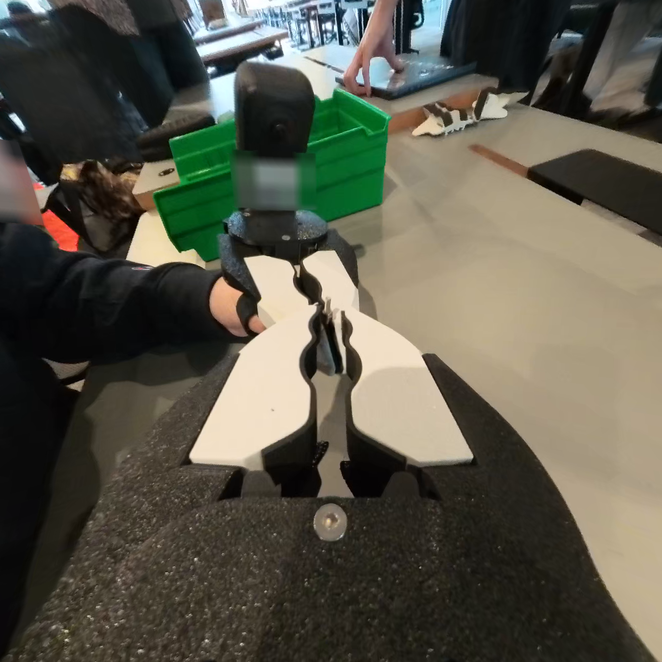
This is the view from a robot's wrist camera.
<question>Camera distance of the green bin seen at (343, 168), in cm? Format: JSON</question>
<answer>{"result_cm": 33.8}</answer>
<question>Which one is more in the foreground, the surface at (280, 122) or the surface at (420, 451)? Format: JSON</question>
<answer>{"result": "surface at (420, 451)"}</answer>
<question>In this picture, how far from the camera is the surface at (36, 47), in cm? Format: JSON</question>
<answer>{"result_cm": 90.9}</answer>
<question>how far away is the surface at (625, 465) from the camera in this shot
Give it in cm. Format: JSON</question>
<answer>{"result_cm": 16.8}</answer>
<question>I'm wondering how far the green bin seen at (343, 168) is from the surface at (420, 451). Give it in cm. Format: JSON</question>
<answer>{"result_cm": 35.4}</answer>
<question>What's the camera depth reading for the surface at (11, 632), in cm? Format: JSON</question>
<answer>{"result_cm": 16.8}</answer>
<question>I'd like the distance from the camera to the surface at (170, 367). Give it in cm. Format: JSON</question>
<answer>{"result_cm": 28.0}</answer>
